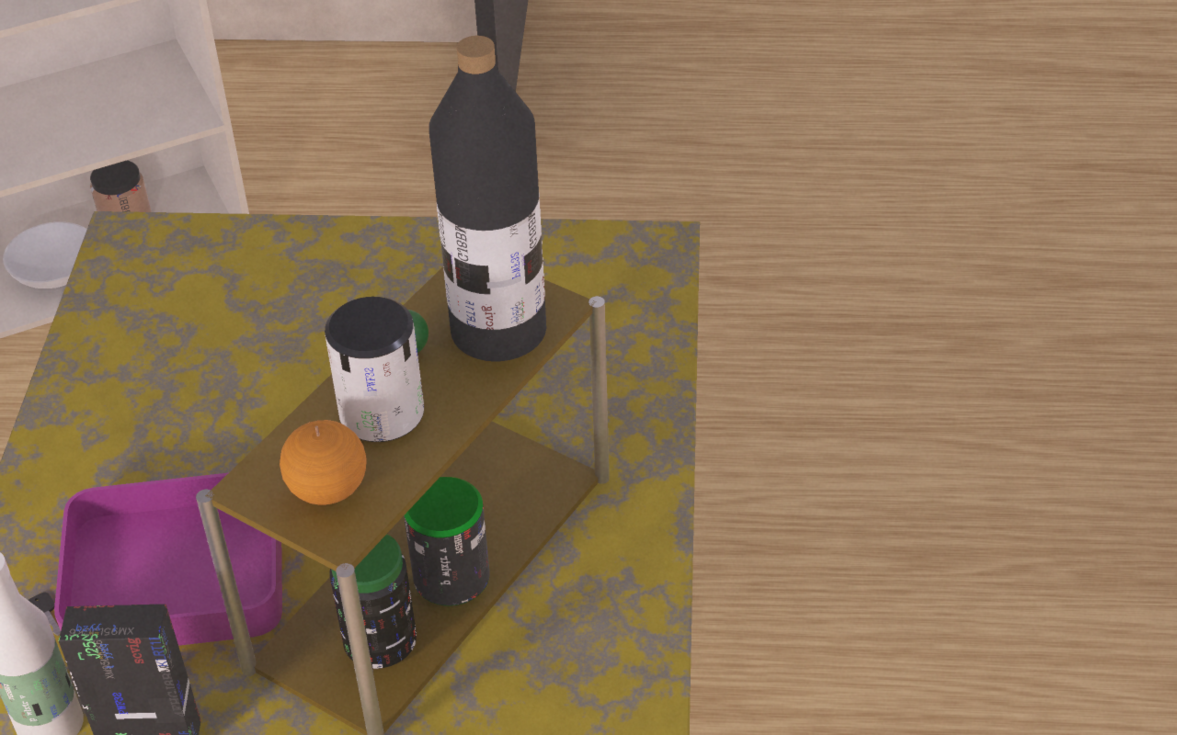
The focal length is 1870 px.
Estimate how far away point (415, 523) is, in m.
1.72
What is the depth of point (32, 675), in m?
1.62
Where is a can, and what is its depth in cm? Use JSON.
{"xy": [448, 542], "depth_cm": 171.4}
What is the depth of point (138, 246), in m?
2.18
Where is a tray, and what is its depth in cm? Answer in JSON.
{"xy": [165, 558], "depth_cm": 184.3}
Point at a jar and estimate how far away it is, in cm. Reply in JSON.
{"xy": [382, 604], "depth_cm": 166.6}
